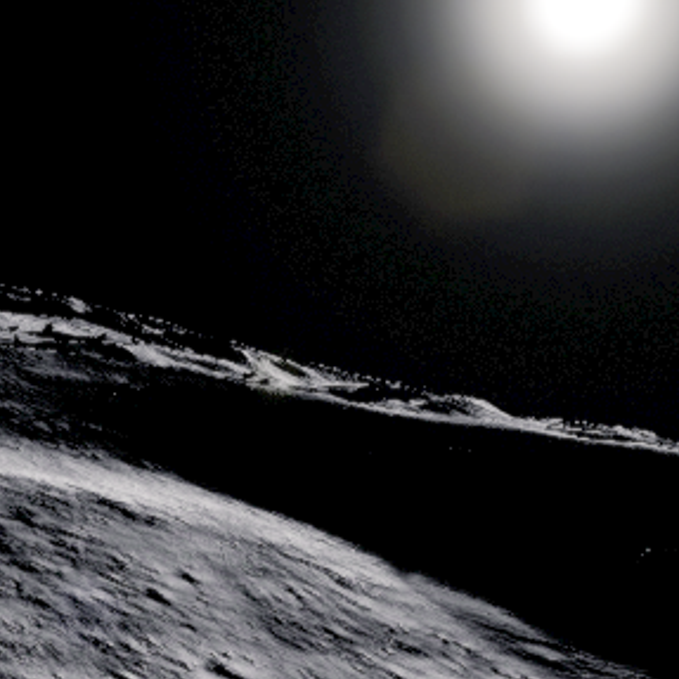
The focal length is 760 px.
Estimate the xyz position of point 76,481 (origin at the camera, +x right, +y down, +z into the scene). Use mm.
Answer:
(-15667, 8570, 42437)

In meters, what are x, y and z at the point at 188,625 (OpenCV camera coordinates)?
(-5.30, 10.20, 24.94)

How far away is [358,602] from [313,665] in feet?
28.5

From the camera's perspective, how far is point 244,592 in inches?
1175

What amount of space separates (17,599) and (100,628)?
3109 mm

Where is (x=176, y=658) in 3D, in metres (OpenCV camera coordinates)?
(-5.12, 10.21, 22.17)

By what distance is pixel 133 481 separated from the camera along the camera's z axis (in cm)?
4718

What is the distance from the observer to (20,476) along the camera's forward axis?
39.6 metres

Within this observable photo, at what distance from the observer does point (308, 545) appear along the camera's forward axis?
136 feet

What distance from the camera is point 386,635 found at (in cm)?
3017

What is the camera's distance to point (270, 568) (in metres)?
34.1

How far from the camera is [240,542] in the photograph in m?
37.1

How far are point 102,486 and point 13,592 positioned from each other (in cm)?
1958

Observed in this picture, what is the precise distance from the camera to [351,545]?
44.6 m

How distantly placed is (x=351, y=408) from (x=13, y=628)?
197ft

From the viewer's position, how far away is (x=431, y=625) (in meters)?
33.2

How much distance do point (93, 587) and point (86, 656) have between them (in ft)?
18.0

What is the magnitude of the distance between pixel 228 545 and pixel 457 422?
45.7 metres
